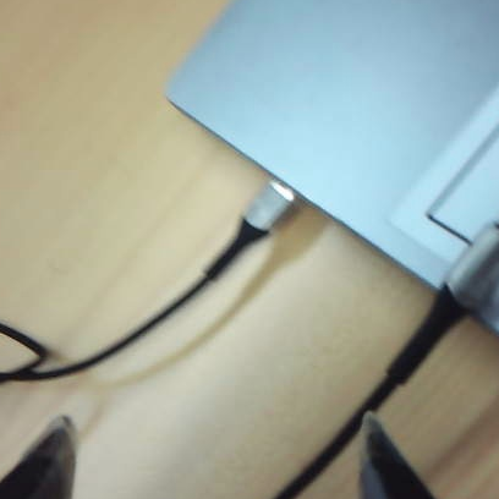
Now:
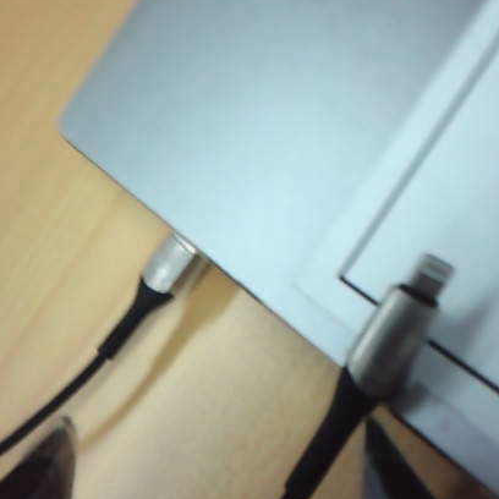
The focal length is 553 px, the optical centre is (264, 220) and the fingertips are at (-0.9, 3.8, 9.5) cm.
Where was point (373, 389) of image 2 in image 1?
[468, 302]
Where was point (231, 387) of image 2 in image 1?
[317, 305]
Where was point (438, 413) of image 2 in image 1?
out of view
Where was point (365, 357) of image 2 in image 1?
[463, 277]
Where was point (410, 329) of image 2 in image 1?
out of view
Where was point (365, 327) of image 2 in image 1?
[462, 254]
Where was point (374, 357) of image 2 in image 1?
[471, 277]
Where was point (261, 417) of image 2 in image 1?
[342, 328]
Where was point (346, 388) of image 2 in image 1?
[445, 301]
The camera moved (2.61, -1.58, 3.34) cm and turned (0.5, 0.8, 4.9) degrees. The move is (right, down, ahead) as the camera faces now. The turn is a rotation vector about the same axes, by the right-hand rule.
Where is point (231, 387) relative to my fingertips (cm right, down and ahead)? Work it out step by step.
Same point in image 1: (317, 305)
Lens distortion: small
Without the rotation = (317, 305) rotated by (-0.5, -0.8, -4.9) degrees = (317, 305)
Parallax in x = 317 - 231 = 86 px
Pixels from centre = 317 - 264 = 53 px
Depth = (focal length * move right - pixels from centre * move ahead) / parallax = (553 * 2.61 - 53 * 3.34) / 86 = (1443.33 - 177.02) / 86 = 1266.31 / 86 = 14.7 cm
Right of the camera = (x - centre x) * depth / focal length = (231 - 264) * 14.7 / 553 = -0.9 cm
Down from the camera = (y - centre y) * depth / focal length = (387 - 220) * 14.7 / 553 = 4.4 cm
From the fingertips = (right, down, depth) - fingertips = (-0.9, 4.4, 14.7) - (-0.9, 3.8, 9.5) = (0.0, 0.6, 5.2) cm
Is that point where the fingertips would close? no
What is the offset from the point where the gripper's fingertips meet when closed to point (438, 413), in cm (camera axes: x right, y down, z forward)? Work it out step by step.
Same point in image 1: out of view, so can't triangulate
Depth ~ 9.7 cm
Right of the camera = (x - centre x) * depth / focal length = (438 - 264) * 9.7 / 553 = 3.1 cm
Down from the camera = (y - centre y) * depth / focal length = (413 - 220) * 9.7 / 553 = 3.4 cm
From the fingertips = (right, down, depth) - fingertips = (3.1, 3.4, 9.7) - (-0.9, 3.8, 9.5) = (4.0, -0.4, 0.2) cm
Is that point where the fingertips would close? maybe
